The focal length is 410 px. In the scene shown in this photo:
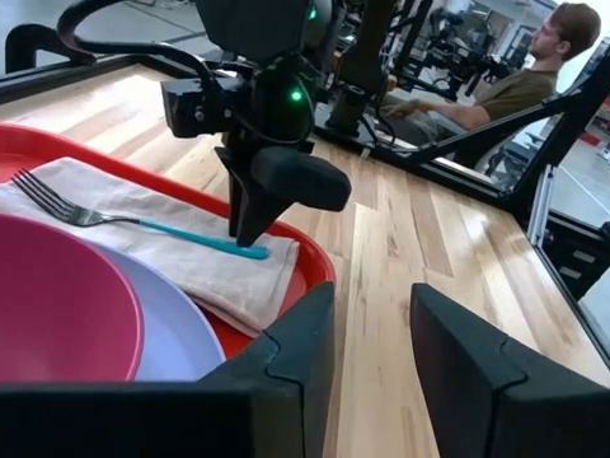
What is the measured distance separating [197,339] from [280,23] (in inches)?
7.51

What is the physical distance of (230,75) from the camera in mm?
315

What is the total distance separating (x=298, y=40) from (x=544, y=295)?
489mm

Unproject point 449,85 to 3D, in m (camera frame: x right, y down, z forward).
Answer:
(0.669, -0.662, 1.855)

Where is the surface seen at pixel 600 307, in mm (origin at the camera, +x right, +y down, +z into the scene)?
(1972, 523, 2562)

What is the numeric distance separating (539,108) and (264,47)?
619 millimetres

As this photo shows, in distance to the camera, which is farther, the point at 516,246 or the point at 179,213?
the point at 516,246

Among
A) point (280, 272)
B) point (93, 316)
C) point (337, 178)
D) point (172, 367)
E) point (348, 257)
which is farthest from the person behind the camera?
point (348, 257)

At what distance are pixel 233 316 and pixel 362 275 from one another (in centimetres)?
16.9

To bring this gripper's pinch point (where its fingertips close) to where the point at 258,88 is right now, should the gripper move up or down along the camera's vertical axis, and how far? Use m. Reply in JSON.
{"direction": "up", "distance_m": 0.121}

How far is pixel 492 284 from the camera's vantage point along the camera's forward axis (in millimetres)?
513

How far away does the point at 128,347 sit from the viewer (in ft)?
0.595

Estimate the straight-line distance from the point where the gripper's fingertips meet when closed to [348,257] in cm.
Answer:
34.9

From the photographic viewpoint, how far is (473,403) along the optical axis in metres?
0.064

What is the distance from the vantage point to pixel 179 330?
0.266 metres

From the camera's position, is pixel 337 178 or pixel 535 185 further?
pixel 535 185

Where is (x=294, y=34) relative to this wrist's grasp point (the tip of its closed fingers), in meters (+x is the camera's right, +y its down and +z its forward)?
(-0.025, -0.128, 0.123)

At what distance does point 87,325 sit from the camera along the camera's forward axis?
8.31 inches

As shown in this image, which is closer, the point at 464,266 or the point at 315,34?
the point at 315,34

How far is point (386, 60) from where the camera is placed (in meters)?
0.658

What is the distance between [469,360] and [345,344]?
287 mm

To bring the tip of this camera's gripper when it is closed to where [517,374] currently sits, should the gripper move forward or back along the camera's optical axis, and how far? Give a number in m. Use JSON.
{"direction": "back", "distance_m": 0.050}

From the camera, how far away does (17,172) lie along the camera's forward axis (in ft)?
1.257

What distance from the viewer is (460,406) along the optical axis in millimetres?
70

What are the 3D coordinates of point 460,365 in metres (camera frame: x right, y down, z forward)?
(0.027, 0.024, 0.069)

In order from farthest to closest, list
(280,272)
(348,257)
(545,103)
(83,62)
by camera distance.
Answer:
(545,103)
(83,62)
(348,257)
(280,272)

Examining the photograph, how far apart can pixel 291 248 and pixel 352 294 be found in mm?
75
